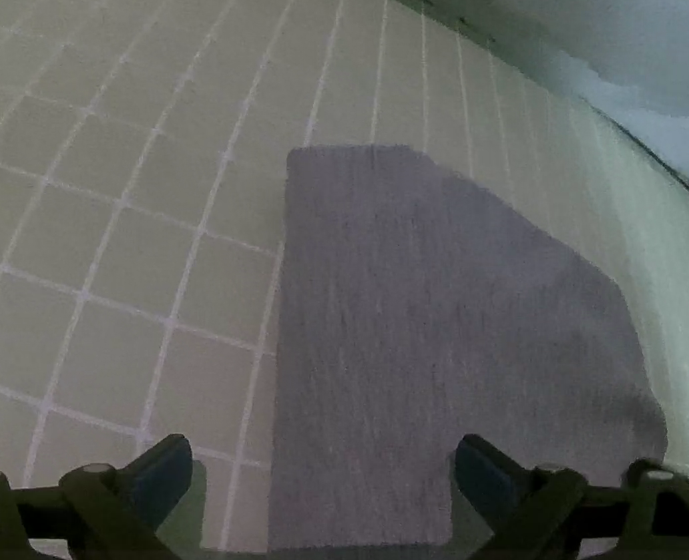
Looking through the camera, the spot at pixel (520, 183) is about 14.2 in away.
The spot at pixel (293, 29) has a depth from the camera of 12.7 in.
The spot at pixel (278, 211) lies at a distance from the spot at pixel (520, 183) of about 8.2 in.
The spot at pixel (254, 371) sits 7.9 in from the camera.
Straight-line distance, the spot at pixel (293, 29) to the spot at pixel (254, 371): 9.7 in.
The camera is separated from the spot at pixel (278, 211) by 9.6 in.
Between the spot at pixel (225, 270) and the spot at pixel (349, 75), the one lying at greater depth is the spot at pixel (349, 75).
